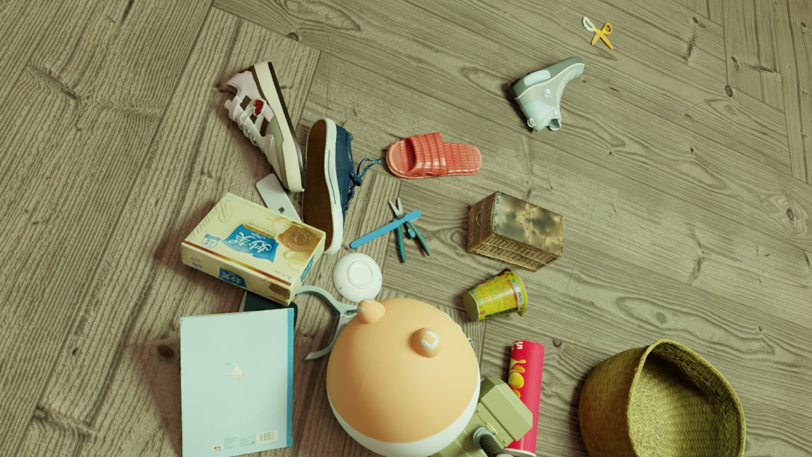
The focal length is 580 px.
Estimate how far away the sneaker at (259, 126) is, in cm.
115.6
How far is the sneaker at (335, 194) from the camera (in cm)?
118.5
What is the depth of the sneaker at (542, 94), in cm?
151.1
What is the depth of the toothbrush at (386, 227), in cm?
121.7
